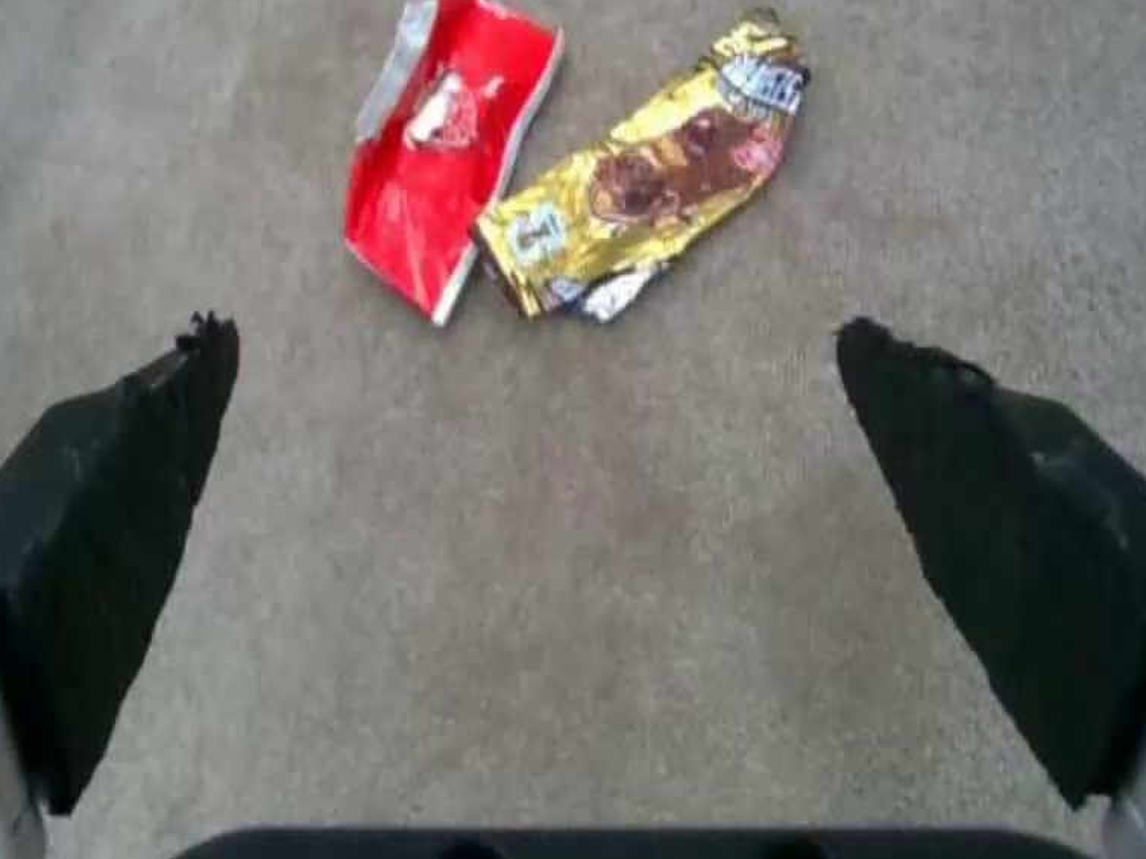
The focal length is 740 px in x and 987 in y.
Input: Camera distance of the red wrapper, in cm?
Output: approx. 41 centimetres
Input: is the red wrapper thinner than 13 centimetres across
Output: yes
